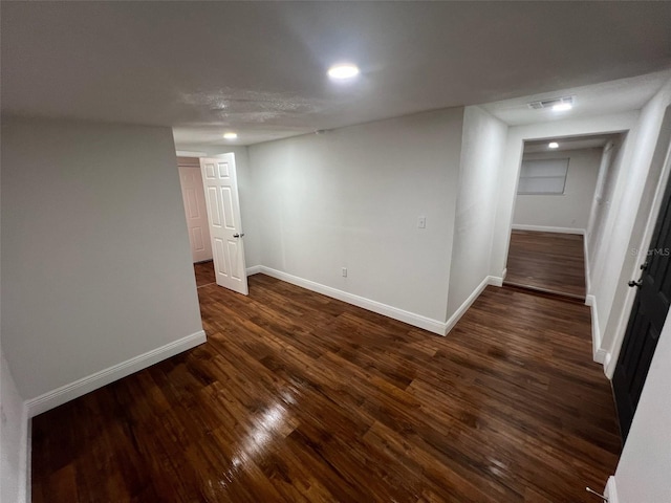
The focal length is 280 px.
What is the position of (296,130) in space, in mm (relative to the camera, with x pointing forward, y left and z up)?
(3289, 466, 1436)

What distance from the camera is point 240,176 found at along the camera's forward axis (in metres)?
4.65

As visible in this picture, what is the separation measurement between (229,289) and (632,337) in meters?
4.43

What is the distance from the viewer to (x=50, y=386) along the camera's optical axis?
2.13m

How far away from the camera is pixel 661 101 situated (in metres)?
2.11

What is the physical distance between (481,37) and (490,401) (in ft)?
7.49

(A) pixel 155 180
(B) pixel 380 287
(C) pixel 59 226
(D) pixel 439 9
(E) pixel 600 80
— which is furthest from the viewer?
(B) pixel 380 287

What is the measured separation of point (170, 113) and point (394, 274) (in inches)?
100.0

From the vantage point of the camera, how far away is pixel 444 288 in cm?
280

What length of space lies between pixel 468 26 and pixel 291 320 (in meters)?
3.02

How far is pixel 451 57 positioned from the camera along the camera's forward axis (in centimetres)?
132

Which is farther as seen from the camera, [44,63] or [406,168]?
[406,168]

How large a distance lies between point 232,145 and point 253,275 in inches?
86.9

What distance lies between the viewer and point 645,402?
1260 mm

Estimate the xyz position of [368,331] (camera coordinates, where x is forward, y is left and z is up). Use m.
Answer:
(3.05, -0.36, -0.88)

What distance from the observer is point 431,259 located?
282 cm

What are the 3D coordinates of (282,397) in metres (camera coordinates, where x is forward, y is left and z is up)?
(2.17, 0.41, -1.14)

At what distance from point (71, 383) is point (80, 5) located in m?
2.65

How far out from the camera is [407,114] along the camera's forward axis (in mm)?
2631

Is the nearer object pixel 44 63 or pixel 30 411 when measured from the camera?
pixel 44 63

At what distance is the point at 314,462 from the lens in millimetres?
1660

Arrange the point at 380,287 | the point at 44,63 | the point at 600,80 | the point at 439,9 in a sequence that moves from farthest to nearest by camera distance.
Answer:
the point at 380,287, the point at 600,80, the point at 44,63, the point at 439,9

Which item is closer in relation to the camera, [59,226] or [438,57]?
[438,57]
